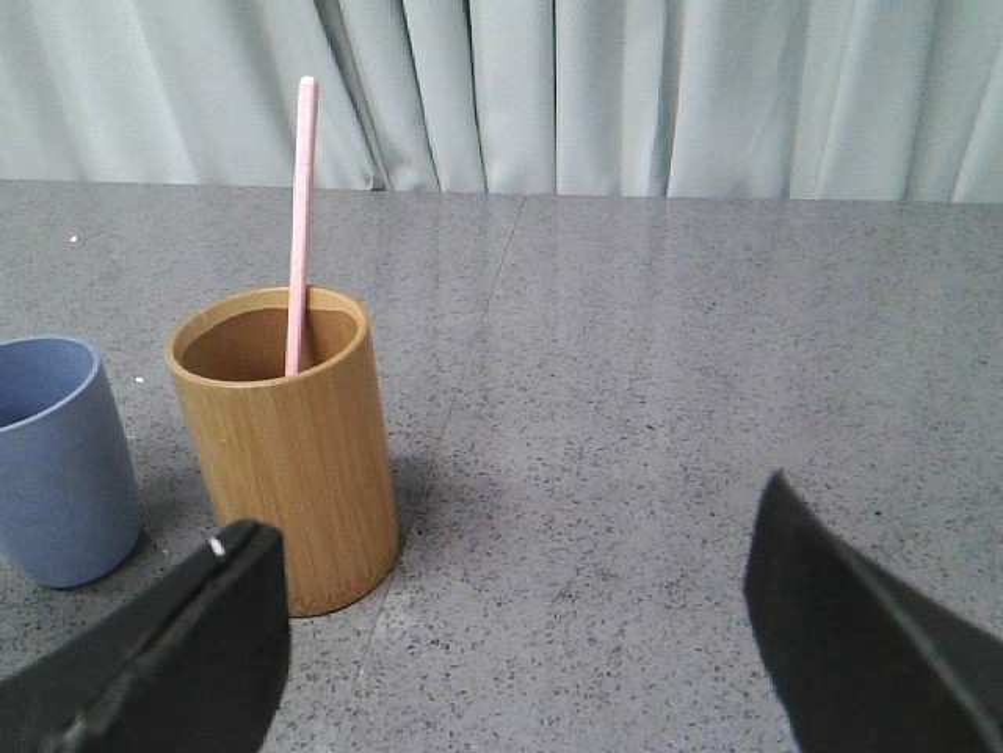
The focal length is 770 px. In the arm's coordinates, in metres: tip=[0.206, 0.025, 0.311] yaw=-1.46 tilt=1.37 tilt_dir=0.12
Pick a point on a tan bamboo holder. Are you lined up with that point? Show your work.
Tan bamboo holder: pixel (290, 447)
Spot straight below the gripper: below the picture
Offset right in the picture ≈ -0.091 m
Offset up in the picture ≈ 0.158 m
Picture right, in the arm's axes = (cos(yaw), sin(yaw)) = (cos(-1.46), sin(-1.46)) = (0.111, -0.994)
Picture up, in the arm's axes = (-sin(yaw), cos(yaw)) = (0.994, 0.111)
Move = offset right × picture right + offset up × picture up = -0.091 × (0.111, -0.994) + 0.158 × (0.994, 0.111) = (0.147, 0.108) m
New position = tip + move = (0.206, 0.025) + (0.147, 0.108) = (0.353, 0.133) m
Distance to move = √(0.147² + 0.108²) = 0.182 m
Lined up (within 0.02 m)? 0.182 ≥ 0.02, so no
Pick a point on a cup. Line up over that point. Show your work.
Cup: pixel (68, 482)
Spot straight below the gripper: below the picture
Offset right in the picture ≈ -0.200 m
Offset up in the picture ≈ 0.178 m
Picture right, in the arm's axes = (cos(yaw), sin(yaw)) = (cos(-1.46), sin(-1.46)) = (0.111, -0.994)
Picture up, in the arm's axes = (-sin(yaw), cos(yaw)) = (0.994, 0.111)
Move = offset right × picture right + offset up × picture up = -0.200 × (0.111, -0.994) + 0.178 × (0.994, 0.111) = (0.155, 0.219) m
New position = tip + move = (0.206, 0.025) + (0.155, 0.219) = (0.361, 0.244) m
Distance to move = √(0.155² + 0.219²) = 0.268 m
Lined up before the move (within 0.02 m)? 0.268 ≥ 0.02, so no
